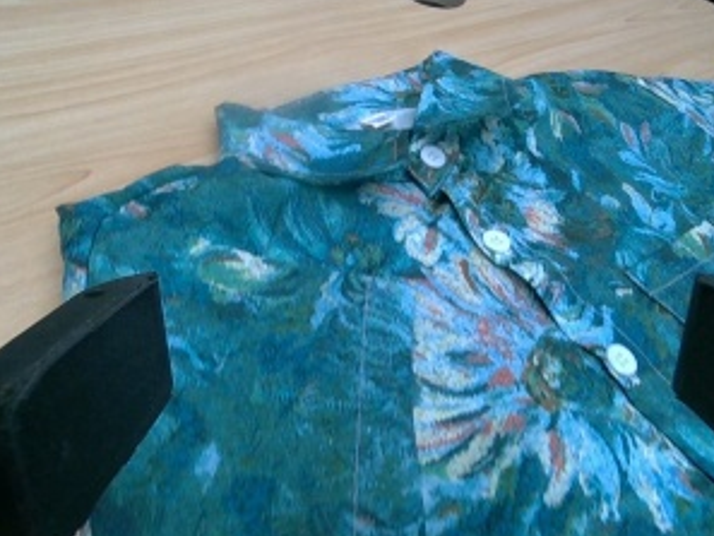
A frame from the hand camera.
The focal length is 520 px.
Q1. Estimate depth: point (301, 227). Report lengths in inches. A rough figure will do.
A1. Roughly 9 inches.

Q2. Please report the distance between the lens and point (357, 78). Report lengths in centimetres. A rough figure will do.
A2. Roughly 30 centimetres.

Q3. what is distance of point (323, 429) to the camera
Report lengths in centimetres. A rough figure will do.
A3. Roughly 16 centimetres.

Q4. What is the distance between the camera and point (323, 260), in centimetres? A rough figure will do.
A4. Roughly 21 centimetres.

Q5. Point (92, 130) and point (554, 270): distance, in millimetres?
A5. Roughly 218 millimetres.

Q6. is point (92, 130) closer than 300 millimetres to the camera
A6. Yes.

